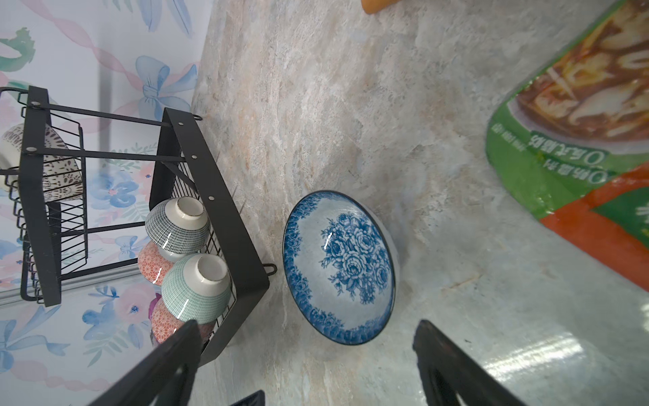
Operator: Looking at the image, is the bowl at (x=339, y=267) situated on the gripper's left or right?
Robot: right
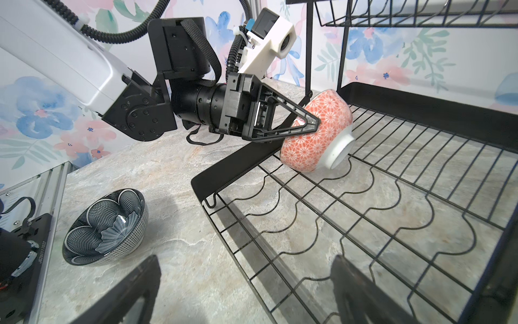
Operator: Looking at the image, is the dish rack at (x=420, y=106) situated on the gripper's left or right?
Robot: right
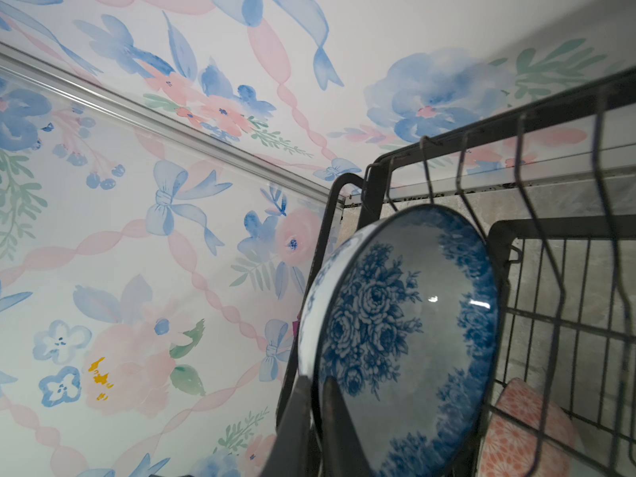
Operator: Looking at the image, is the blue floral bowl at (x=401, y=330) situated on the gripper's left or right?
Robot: right
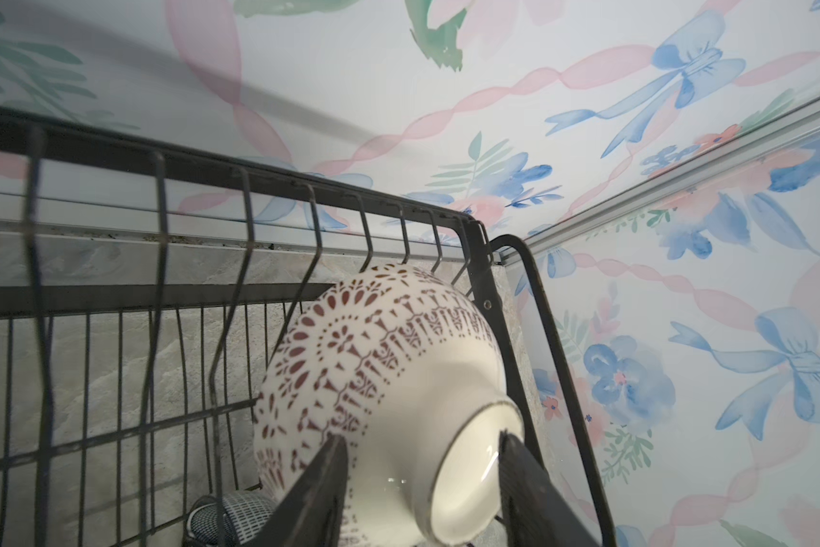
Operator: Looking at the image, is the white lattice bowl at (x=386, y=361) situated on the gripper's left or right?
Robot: left
